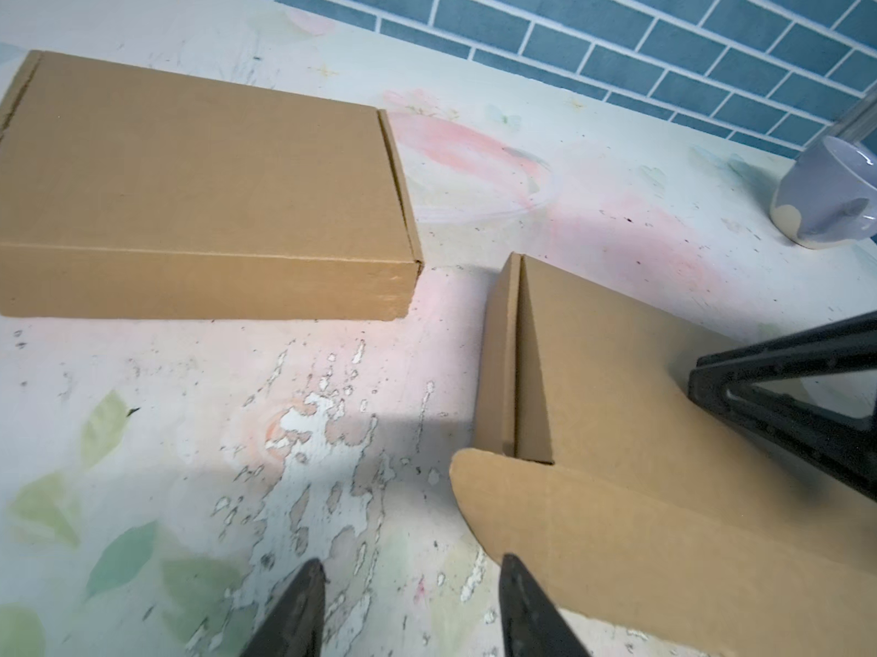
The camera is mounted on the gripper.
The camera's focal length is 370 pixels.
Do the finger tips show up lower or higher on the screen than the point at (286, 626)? higher
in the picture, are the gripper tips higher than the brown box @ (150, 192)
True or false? false
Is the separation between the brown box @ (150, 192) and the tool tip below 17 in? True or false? true
